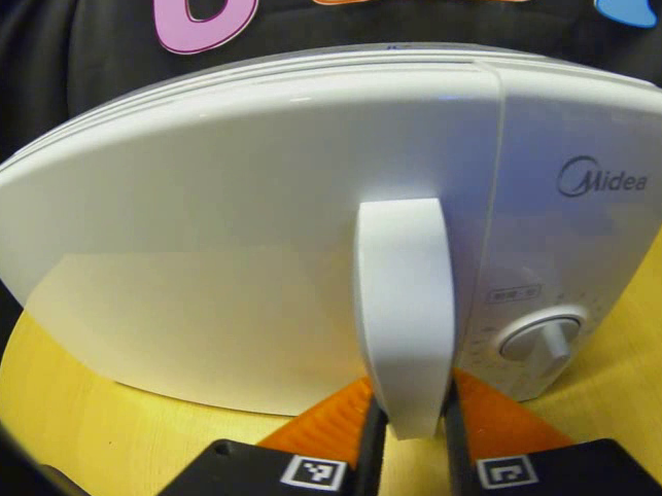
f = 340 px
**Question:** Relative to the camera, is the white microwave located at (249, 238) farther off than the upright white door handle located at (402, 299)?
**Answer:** Yes

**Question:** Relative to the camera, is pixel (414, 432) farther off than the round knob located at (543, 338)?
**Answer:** Yes

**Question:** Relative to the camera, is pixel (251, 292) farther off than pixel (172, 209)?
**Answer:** Yes

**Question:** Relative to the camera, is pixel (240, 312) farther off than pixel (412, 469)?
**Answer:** No

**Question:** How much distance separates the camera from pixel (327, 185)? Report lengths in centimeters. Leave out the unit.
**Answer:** 7.6

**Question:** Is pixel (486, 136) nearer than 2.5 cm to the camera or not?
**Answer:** No

